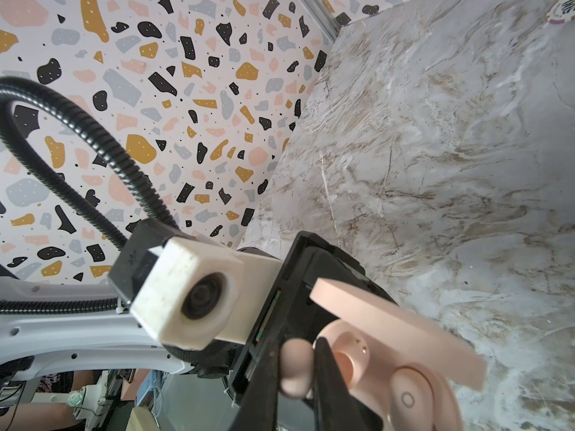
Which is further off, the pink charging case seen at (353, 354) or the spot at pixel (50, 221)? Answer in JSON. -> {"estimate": "spot at pixel (50, 221)"}
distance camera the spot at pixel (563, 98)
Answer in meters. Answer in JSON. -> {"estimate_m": 0.265}
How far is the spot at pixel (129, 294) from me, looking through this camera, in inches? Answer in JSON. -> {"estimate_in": 3.7}
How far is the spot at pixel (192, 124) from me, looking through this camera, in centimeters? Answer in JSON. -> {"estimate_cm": 61.8}
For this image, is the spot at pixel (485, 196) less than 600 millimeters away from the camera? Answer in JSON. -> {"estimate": true}
